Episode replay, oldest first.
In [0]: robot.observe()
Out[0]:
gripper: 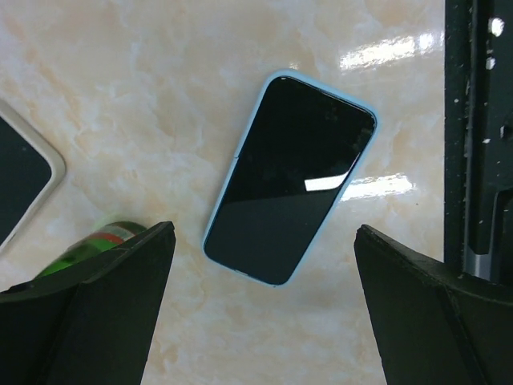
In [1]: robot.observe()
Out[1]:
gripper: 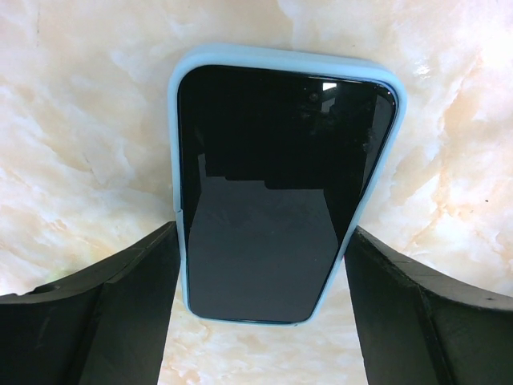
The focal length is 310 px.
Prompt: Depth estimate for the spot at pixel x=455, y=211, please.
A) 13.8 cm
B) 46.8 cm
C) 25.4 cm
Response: A) 13.8 cm

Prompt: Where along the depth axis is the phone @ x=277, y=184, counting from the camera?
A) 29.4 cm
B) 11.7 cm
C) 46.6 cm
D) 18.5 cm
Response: B) 11.7 cm

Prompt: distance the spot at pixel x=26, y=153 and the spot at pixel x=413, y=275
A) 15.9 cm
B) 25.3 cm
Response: A) 15.9 cm

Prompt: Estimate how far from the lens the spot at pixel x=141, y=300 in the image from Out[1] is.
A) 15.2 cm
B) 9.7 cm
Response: B) 9.7 cm

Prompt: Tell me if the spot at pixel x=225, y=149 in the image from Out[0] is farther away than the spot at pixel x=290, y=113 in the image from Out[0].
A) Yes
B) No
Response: A) Yes

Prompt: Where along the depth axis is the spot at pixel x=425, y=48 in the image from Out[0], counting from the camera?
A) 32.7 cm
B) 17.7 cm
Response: B) 17.7 cm

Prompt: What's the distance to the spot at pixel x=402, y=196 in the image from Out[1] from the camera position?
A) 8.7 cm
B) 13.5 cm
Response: B) 13.5 cm

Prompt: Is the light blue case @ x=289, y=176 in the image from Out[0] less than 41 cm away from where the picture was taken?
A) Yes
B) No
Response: A) Yes

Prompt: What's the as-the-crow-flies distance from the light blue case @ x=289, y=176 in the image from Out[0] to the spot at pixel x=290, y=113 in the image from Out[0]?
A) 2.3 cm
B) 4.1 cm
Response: B) 4.1 cm

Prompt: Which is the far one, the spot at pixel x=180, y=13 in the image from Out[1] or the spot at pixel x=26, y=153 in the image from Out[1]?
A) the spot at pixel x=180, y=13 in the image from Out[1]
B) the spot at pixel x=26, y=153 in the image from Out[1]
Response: B) the spot at pixel x=26, y=153 in the image from Out[1]

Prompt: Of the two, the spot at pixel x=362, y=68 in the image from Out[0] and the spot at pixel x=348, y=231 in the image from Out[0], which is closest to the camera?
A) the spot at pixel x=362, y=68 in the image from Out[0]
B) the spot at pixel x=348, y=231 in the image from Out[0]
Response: A) the spot at pixel x=362, y=68 in the image from Out[0]

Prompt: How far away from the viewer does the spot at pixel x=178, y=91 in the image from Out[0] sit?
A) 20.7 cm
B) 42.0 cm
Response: A) 20.7 cm

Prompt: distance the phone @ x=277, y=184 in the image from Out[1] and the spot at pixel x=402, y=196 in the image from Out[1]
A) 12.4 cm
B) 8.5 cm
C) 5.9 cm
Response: C) 5.9 cm

